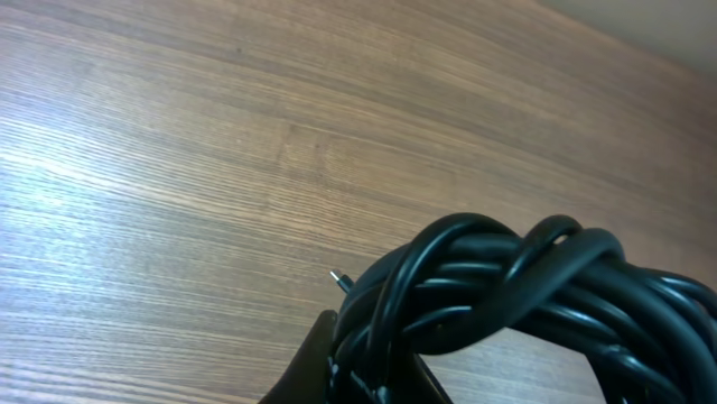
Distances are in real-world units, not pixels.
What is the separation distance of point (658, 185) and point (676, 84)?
0.614 feet

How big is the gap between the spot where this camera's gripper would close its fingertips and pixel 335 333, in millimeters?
16

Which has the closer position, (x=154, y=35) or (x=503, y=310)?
(x=503, y=310)

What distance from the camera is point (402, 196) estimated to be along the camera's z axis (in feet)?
1.118

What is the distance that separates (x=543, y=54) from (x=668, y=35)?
8.45 inches

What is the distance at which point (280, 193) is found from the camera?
12.12 inches

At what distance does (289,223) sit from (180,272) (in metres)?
0.089

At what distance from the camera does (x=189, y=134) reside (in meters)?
0.299

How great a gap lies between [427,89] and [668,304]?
0.350 m

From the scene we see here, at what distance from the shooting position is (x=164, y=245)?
0.271m

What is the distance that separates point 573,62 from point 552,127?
0.115 meters

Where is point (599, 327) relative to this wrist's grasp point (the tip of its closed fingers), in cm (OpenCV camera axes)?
(4.4, -1.1, -3.1)

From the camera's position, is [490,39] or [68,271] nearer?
[68,271]

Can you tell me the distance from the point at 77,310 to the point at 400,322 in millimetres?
269

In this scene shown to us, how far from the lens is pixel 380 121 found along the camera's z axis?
0.357 metres

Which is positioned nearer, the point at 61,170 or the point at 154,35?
the point at 61,170

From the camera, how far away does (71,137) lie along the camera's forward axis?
0.273m

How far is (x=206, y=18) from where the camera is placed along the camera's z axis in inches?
13.12

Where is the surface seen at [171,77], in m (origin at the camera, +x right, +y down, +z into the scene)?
(-0.160, -0.107, 0.308)

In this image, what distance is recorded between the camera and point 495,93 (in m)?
0.412

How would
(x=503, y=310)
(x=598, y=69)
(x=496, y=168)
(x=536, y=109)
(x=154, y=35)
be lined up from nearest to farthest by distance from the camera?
1. (x=503, y=310)
2. (x=154, y=35)
3. (x=496, y=168)
4. (x=536, y=109)
5. (x=598, y=69)

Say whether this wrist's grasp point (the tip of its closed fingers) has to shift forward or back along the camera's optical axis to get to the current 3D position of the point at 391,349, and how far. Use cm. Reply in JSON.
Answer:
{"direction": "back", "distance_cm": 2.5}

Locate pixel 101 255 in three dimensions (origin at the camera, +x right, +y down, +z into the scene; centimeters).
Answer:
(-18.4, 3.7, 25.7)

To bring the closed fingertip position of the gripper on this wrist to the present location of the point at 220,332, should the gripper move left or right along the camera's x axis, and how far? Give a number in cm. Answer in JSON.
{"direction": "left", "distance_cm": 10.1}

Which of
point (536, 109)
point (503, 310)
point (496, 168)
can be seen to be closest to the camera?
point (503, 310)

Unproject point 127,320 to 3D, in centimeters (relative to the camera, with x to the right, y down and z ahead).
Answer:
(-16.2, 8.2, 25.1)

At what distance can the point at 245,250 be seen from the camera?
28.7 centimetres
